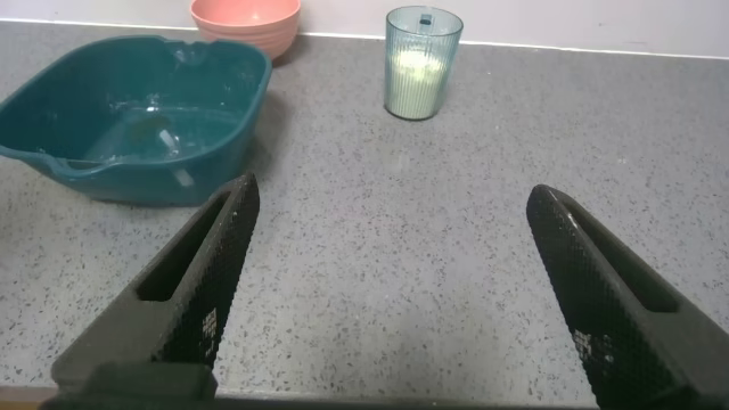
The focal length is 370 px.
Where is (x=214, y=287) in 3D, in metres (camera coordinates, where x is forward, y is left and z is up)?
(0.085, 0.034, -0.018)

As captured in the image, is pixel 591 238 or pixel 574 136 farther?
pixel 574 136

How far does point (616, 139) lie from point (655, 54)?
307mm

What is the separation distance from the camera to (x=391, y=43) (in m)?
0.40

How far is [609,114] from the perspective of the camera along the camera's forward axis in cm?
48.8

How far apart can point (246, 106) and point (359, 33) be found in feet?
0.92

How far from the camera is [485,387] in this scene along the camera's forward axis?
0.807 ft

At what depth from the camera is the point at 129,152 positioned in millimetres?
388

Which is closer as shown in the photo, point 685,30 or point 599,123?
point 599,123

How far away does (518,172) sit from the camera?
1.305 ft

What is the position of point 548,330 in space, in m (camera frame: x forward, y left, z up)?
(0.276, -0.140, -0.091)

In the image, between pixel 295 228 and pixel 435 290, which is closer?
pixel 435 290

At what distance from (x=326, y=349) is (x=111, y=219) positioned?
230 mm

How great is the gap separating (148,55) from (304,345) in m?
0.36

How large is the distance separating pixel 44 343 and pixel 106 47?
0.30m

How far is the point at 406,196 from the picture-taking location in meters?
0.37

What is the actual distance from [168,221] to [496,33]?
567 millimetres

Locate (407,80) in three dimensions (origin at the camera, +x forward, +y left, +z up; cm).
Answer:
(41.3, -5.1, 14.4)

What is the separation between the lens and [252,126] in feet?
1.08

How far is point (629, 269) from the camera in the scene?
83mm

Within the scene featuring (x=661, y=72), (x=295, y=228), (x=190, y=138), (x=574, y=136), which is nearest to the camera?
(x=295, y=228)

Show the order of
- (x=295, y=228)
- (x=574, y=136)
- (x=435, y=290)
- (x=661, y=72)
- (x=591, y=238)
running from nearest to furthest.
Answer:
(x=591, y=238), (x=435, y=290), (x=295, y=228), (x=574, y=136), (x=661, y=72)

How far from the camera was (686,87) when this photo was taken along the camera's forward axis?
1.807 feet
